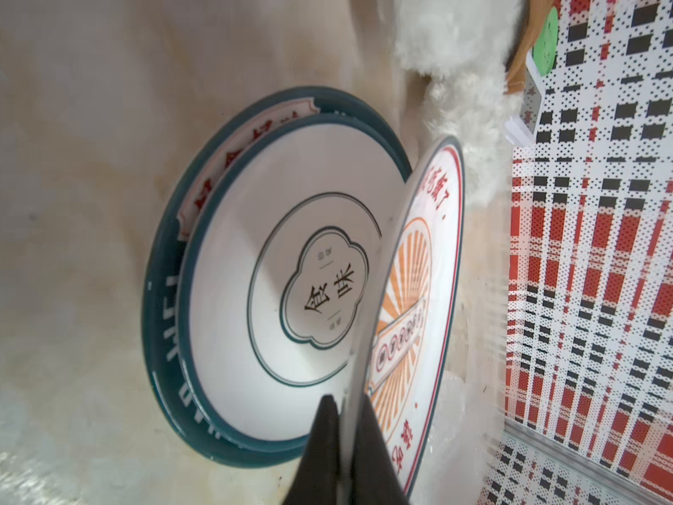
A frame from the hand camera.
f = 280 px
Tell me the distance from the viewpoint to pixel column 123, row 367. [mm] 124 millimeters
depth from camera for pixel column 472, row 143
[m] 0.187 meters
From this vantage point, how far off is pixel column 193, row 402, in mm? 117 millimeters
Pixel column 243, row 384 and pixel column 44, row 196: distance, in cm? 10.0 centimeters
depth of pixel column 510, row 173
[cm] 55.2 centimeters
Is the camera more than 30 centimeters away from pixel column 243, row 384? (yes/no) no
